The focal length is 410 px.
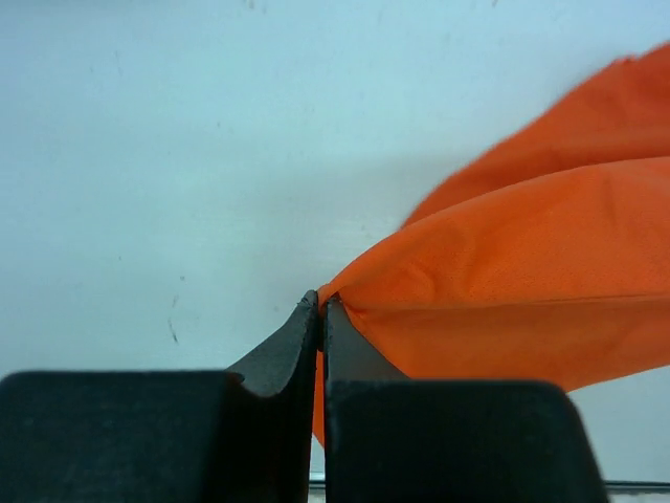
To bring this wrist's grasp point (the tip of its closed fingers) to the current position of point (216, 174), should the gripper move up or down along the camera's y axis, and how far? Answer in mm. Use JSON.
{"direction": "up", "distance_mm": 105}

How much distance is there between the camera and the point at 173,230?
397 mm

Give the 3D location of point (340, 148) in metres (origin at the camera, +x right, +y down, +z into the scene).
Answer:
(-0.001, -0.111, 0.425)

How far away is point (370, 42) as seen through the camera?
0.444 metres

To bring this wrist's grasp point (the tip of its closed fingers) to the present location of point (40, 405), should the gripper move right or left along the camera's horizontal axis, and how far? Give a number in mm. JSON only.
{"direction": "left", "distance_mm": 16}

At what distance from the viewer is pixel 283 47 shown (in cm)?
43.4

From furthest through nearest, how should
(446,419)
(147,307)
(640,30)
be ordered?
(640,30) > (147,307) > (446,419)

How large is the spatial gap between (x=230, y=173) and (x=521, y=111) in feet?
1.062

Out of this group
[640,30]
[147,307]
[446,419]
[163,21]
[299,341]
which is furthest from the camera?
[640,30]

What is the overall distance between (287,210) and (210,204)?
7.6 cm

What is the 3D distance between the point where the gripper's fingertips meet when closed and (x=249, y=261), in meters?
0.266

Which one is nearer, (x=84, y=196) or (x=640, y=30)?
(x=84, y=196)

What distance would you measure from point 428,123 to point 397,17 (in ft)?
0.421

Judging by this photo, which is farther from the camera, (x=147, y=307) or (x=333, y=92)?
(x=333, y=92)

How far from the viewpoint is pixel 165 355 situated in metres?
0.381

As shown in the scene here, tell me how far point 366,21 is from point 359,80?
71 mm

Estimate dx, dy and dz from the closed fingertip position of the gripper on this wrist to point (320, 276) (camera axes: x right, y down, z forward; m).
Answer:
(-0.013, -0.003, 0.257)

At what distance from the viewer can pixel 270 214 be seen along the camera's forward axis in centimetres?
40.8

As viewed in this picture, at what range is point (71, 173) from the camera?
15.58 inches

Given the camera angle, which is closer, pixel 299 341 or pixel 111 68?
pixel 299 341

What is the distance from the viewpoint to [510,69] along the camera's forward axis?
0.456m

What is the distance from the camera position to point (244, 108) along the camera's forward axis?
42.1 centimetres

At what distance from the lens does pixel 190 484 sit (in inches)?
1.15

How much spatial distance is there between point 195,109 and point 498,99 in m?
0.327

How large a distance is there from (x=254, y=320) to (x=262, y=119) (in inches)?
8.03

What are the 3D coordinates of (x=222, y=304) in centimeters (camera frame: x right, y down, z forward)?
(-11.5, 4.8, 39.2)

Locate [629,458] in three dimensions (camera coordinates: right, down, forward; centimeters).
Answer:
(29.2, 20.6, 40.9)
